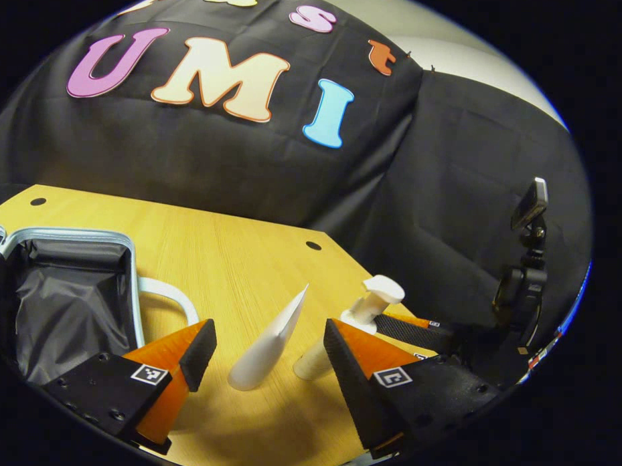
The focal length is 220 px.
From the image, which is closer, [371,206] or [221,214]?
[221,214]

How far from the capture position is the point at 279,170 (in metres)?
0.631

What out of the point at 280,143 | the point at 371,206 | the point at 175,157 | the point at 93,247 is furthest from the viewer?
the point at 371,206

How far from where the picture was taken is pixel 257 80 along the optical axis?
1.441 feet

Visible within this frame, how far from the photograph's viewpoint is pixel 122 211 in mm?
375

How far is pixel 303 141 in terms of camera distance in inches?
24.15

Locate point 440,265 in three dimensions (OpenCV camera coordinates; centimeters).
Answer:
(54.3, 14.3, 76.0)

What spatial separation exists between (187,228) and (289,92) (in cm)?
52.9

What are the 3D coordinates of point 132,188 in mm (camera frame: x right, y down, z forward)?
(-492, -148, 434)

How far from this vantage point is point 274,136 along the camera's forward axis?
562mm

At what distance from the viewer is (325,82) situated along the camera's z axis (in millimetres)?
537

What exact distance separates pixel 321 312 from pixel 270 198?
1.474 ft

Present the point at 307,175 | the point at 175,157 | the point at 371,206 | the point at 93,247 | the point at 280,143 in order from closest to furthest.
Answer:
1. the point at 93,247
2. the point at 175,157
3. the point at 280,143
4. the point at 307,175
5. the point at 371,206

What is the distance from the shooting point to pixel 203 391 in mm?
138

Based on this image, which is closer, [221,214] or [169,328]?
[169,328]

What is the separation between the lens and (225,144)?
50.8cm

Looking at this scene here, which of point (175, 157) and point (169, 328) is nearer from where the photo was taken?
point (169, 328)

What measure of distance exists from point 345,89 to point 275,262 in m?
0.681

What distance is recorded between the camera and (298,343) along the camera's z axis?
0.266 m

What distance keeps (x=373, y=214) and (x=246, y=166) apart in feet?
1.737

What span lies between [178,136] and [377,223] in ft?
2.507

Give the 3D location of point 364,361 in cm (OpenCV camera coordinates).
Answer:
(3.0, 7.0, 8.6)

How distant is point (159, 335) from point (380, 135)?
918mm
